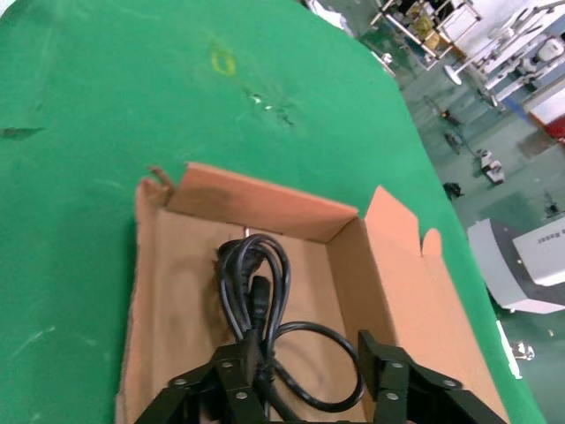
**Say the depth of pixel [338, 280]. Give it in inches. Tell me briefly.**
From the viewpoint of this photo, pixel [338, 280] is 13.6 in away.

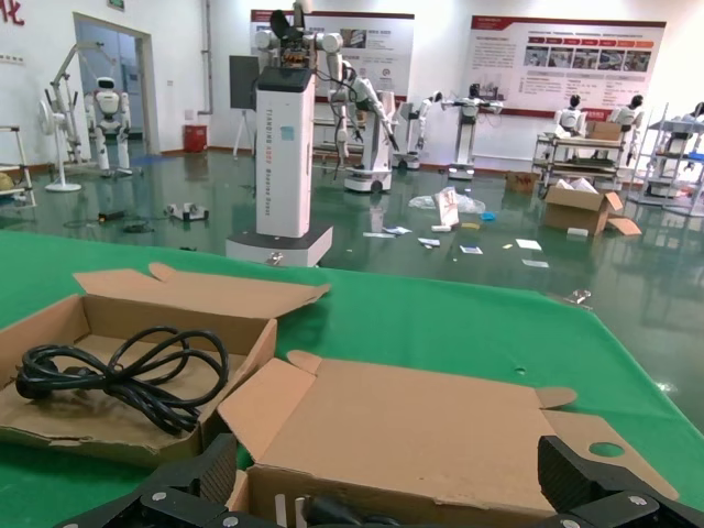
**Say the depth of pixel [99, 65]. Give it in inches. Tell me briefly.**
From the viewpoint of this photo, pixel [99, 65] is 221.9 in away.

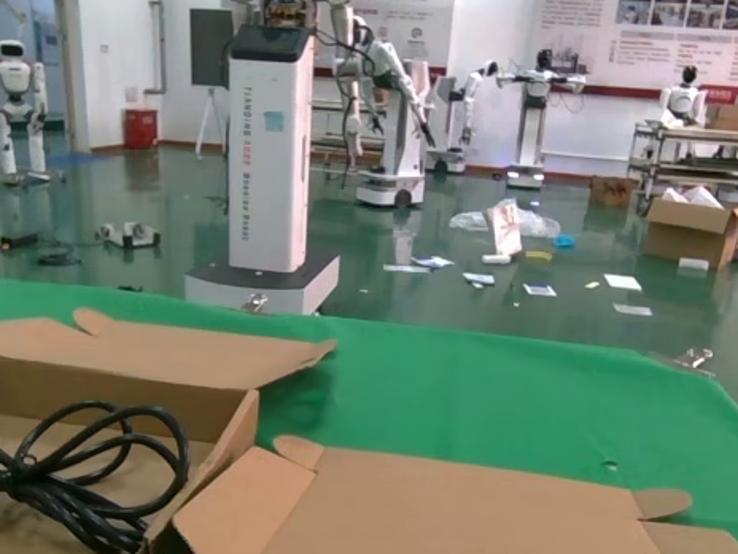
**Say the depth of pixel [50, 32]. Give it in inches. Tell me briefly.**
From the viewpoint of this photo, pixel [50, 32] is 248.6 in away.

